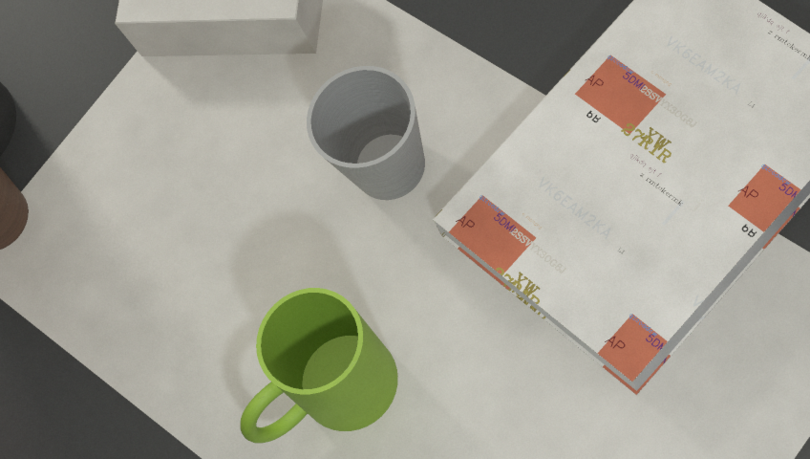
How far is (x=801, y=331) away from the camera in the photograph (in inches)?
37.04

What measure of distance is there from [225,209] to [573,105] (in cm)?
25.2

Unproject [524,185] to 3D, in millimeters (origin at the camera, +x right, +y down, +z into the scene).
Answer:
(77, -29, 982)

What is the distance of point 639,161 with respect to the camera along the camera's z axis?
0.970m

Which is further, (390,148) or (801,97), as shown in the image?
(390,148)

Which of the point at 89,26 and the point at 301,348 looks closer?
the point at 301,348

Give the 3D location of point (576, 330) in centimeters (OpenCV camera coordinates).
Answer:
(10.6, 6.2, 93.9)

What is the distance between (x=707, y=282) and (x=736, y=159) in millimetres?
84

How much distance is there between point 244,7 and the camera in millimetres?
1053

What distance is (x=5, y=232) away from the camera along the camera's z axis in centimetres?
107.0

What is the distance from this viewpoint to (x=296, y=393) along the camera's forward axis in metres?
0.899

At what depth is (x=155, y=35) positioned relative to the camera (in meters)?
1.085

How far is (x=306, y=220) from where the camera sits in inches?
41.06

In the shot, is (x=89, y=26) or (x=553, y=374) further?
(x=89, y=26)

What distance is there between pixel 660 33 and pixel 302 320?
11.80 inches

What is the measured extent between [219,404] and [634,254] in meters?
0.290

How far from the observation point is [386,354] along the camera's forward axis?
96.4 cm
